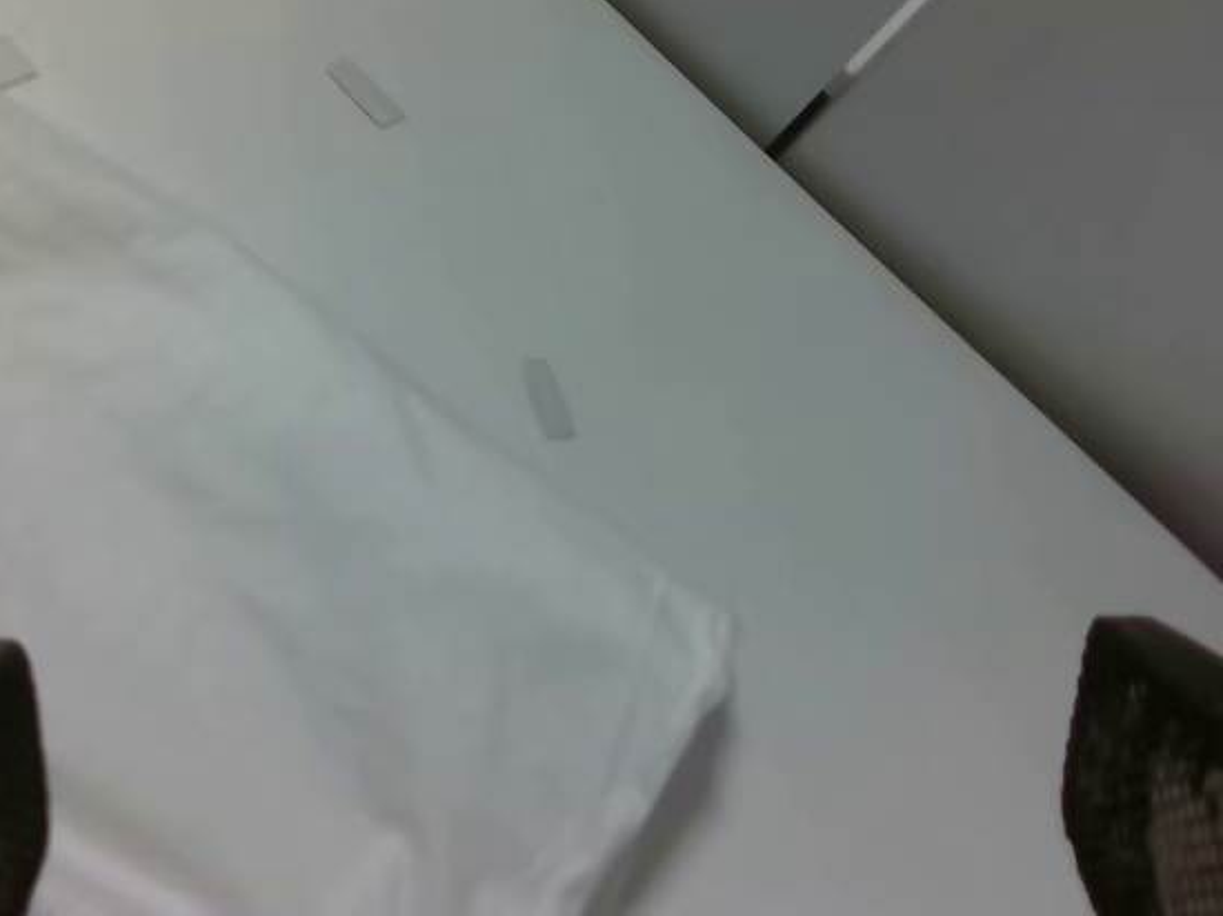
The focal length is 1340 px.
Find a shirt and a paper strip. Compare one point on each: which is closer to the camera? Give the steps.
Shirt: at (247, 519), depth ≈ 40.5 cm
Paper strip: at (550, 399), depth ≈ 46.6 cm
Compare the depths: 40.5 < 46.6
Closer: shirt
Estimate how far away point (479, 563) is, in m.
0.429
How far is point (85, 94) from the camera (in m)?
0.444
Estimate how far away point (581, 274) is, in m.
0.494
